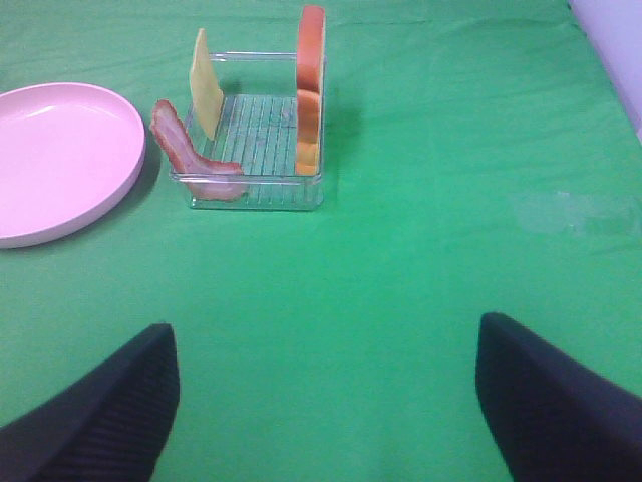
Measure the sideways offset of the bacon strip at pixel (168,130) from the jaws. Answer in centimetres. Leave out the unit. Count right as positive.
-12.4
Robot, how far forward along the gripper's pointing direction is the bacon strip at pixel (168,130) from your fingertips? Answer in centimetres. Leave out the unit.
33.2
